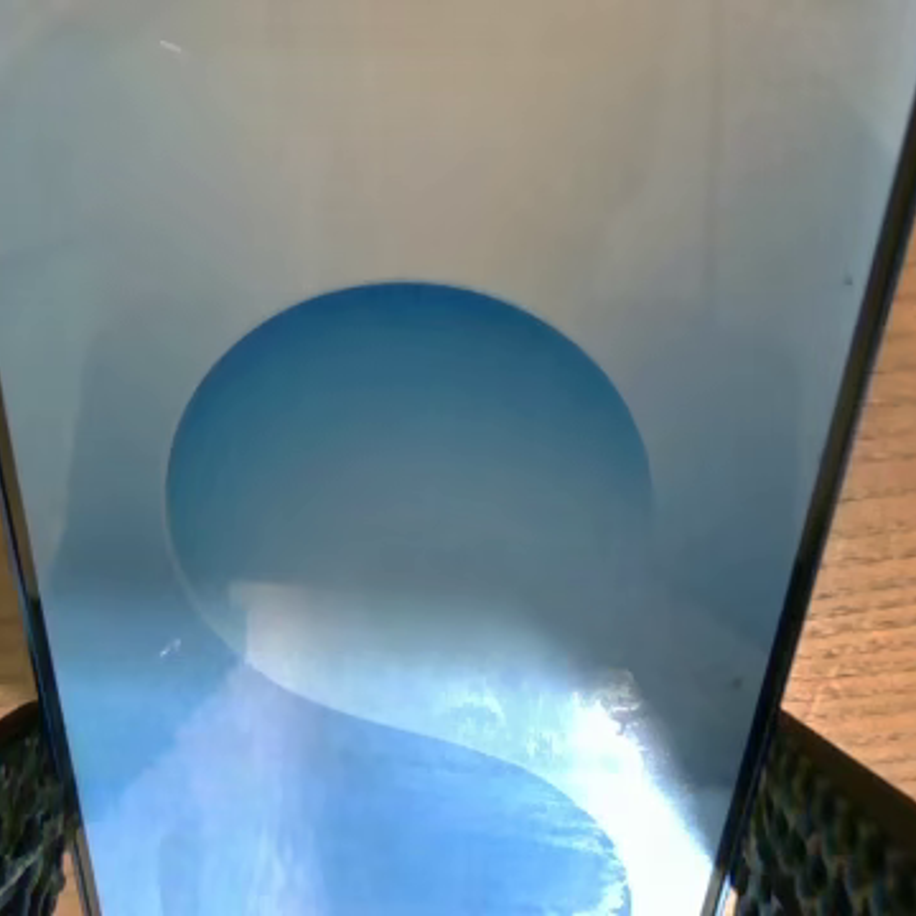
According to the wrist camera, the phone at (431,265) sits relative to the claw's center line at 2.2 inches up.
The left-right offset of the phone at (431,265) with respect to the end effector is 0.1 inches right.
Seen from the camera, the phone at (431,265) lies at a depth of 2.6 inches.
